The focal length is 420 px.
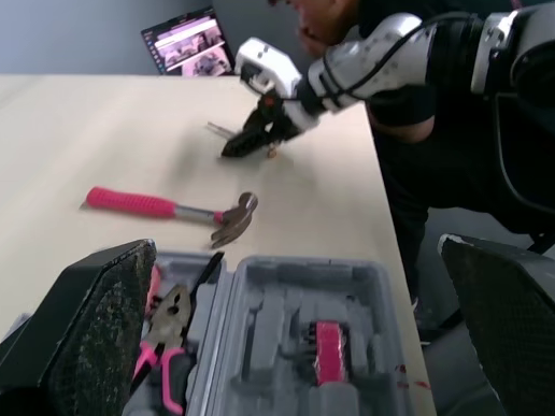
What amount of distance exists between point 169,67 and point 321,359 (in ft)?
2.886

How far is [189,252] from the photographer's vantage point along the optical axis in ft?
1.135

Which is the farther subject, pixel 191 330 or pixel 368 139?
pixel 368 139

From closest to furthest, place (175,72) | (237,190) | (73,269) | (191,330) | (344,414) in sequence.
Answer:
(73,269), (344,414), (191,330), (237,190), (175,72)

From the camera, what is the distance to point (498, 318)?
0.080 m

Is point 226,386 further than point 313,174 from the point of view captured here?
No

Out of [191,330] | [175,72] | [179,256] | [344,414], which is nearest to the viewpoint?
[344,414]

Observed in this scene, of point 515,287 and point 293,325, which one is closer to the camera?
point 515,287

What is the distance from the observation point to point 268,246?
1.237ft

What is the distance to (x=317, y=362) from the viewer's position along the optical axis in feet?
0.867

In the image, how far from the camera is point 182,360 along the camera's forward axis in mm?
269

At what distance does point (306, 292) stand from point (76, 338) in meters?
0.273

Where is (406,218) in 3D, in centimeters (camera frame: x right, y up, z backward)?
(27.5, -2.4, -90.2)

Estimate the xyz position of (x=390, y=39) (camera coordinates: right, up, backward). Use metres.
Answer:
(0.101, 0.149, -0.375)

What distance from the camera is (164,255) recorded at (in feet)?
1.144

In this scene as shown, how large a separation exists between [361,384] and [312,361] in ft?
0.108

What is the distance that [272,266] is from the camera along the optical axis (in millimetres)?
335

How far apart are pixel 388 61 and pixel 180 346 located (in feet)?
0.978

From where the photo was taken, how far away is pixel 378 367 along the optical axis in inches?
10.49

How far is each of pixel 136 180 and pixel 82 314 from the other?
0.435 metres

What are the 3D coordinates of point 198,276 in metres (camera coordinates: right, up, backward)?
(-0.062, -0.056, -0.335)

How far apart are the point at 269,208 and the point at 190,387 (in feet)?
0.684

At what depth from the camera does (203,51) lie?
1064 mm
